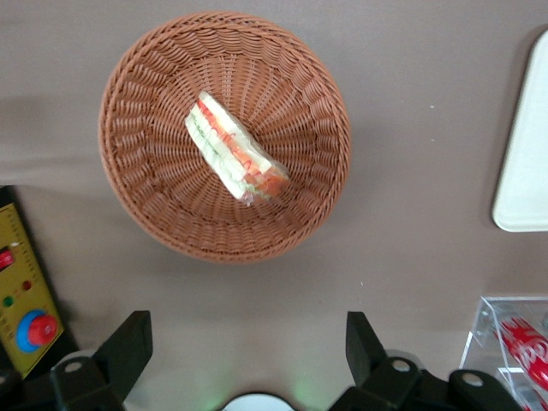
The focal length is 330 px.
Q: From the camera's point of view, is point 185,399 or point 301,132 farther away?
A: point 185,399
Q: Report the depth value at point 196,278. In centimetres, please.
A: 52.1 centimeters
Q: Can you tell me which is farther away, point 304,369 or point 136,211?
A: point 304,369
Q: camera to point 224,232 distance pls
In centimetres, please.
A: 46.4 centimeters
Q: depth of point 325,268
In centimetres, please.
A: 51.1 centimeters
